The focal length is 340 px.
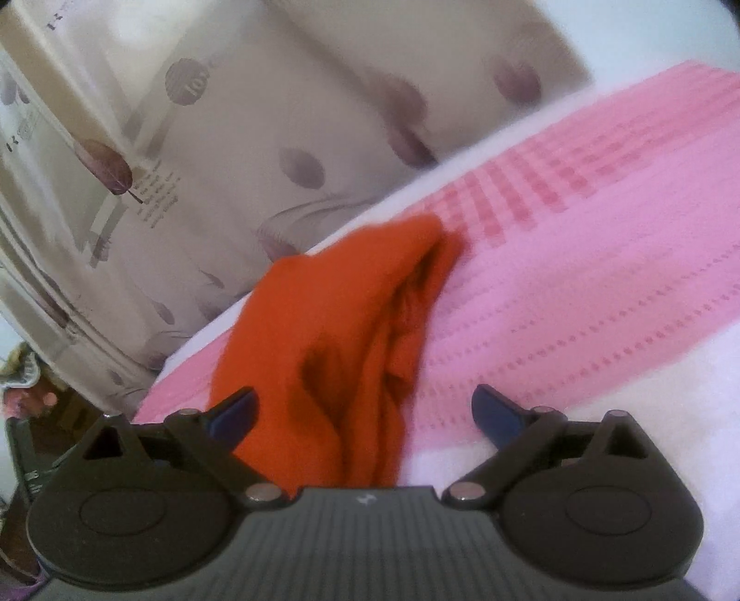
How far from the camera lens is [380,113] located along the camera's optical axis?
0.39 metres

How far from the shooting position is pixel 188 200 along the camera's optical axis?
0.49m

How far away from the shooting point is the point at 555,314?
160mm

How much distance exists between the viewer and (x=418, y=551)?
0.142 feet

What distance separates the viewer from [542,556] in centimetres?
3.9

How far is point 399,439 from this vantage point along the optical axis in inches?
6.58

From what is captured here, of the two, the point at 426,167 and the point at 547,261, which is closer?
the point at 547,261

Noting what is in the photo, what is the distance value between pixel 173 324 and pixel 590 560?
2.766ft

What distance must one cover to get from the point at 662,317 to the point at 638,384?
3.6cm

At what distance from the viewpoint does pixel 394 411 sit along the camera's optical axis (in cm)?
17.6

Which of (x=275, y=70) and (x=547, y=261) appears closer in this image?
(x=547, y=261)

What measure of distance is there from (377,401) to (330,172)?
37.7cm

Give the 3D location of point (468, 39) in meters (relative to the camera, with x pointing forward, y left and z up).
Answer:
(0.299, -0.115, 0.317)

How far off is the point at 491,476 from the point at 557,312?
127 millimetres

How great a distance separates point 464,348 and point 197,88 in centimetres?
48.2

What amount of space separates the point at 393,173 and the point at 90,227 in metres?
0.64

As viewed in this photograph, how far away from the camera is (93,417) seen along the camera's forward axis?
0.87 m

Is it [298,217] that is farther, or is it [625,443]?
[298,217]

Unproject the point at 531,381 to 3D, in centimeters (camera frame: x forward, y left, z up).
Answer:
(14.6, -7.5, -3.3)

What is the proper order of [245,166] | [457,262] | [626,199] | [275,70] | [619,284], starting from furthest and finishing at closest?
[245,166]
[275,70]
[457,262]
[626,199]
[619,284]

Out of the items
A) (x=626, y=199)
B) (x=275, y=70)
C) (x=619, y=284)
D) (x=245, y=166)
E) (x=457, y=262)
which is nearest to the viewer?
(x=619, y=284)

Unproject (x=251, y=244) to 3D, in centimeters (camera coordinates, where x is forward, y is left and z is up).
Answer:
(54.7, 19.8, 11.1)

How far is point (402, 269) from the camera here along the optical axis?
21.6cm
